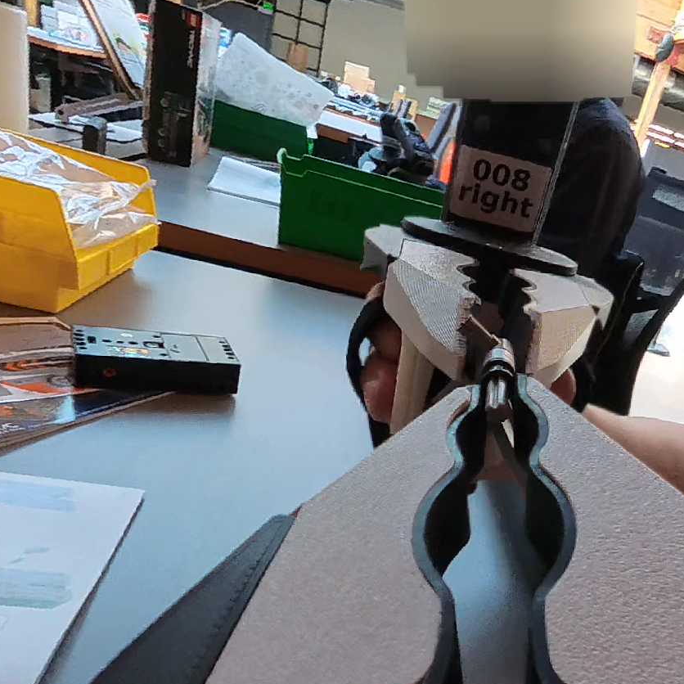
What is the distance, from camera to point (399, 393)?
210mm

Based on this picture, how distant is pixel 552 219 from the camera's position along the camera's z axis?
1209 mm

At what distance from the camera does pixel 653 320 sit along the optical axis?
4.235 feet

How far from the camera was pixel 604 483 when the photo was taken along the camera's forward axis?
9.3 centimetres

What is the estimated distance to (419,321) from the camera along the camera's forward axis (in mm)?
176

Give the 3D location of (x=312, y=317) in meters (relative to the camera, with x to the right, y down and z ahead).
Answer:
(-0.024, -0.024, 0.769)

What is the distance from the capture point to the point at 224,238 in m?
0.951

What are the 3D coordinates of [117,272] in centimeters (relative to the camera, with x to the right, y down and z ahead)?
(-20.4, -6.0, 73.2)

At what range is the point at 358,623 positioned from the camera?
7.6 cm

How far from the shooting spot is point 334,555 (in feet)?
0.289

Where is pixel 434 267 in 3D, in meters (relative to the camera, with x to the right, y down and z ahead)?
(0.030, -0.022, 0.205)

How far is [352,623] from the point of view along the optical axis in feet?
0.251
